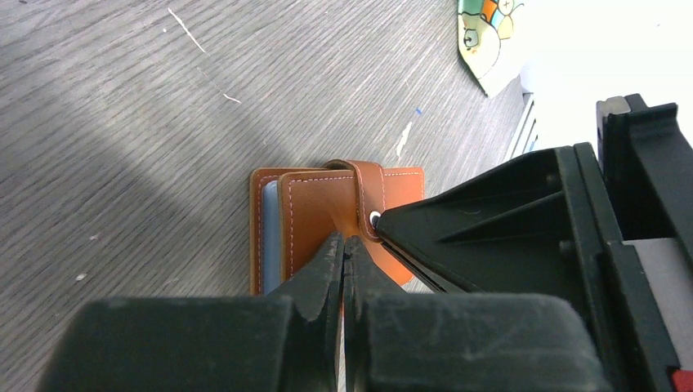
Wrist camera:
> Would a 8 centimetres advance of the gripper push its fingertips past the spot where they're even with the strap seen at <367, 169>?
Yes
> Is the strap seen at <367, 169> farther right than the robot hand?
Yes
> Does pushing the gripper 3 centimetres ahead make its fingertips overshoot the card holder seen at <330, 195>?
Yes
